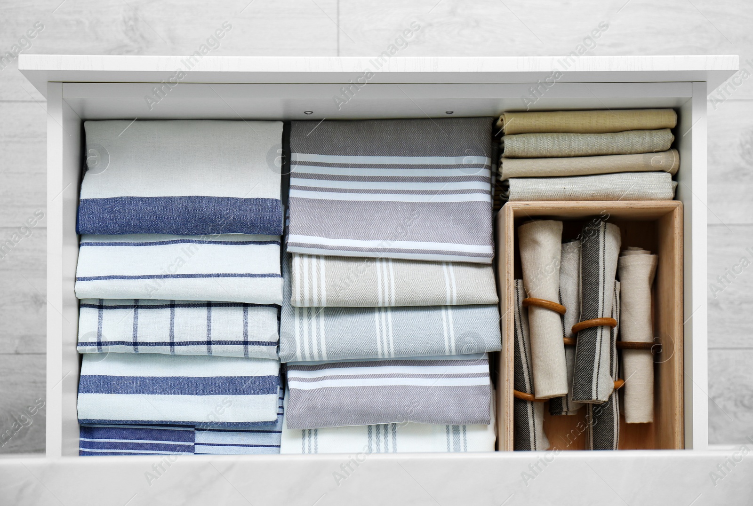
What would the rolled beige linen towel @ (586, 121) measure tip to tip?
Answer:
About 20.5 cm.
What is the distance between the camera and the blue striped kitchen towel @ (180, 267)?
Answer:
About 71.8 cm.
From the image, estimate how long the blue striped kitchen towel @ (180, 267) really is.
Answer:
About 22.9 cm.
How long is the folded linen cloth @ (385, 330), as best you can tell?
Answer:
About 25.1 cm.
